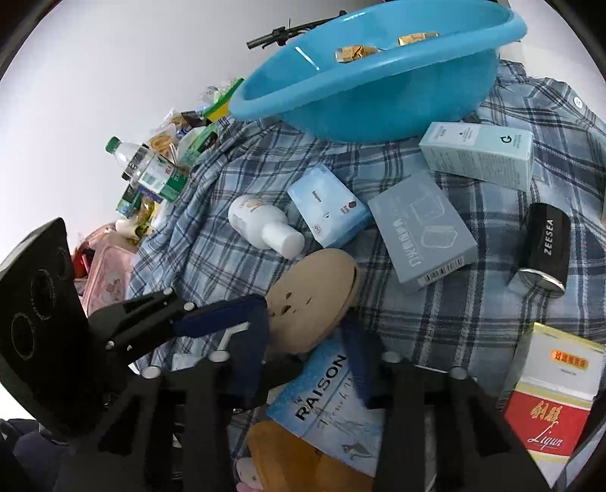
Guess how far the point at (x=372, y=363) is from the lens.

The distance from the camera to the point at (x=372, y=363) is 0.075 meters.

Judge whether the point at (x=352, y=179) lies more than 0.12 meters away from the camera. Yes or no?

Yes

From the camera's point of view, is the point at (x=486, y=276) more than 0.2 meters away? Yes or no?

No

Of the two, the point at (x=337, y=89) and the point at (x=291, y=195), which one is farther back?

In this photo, of the point at (x=337, y=89) and the point at (x=291, y=195), the more distant one is the point at (x=291, y=195).

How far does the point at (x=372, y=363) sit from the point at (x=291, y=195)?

The Euclidean distance from the point at (x=291, y=195) to the point at (x=372, y=363) measures 0.154 meters.

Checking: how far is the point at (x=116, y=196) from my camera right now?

The point at (x=116, y=196) lies at roughly 0.562 meters from the camera.

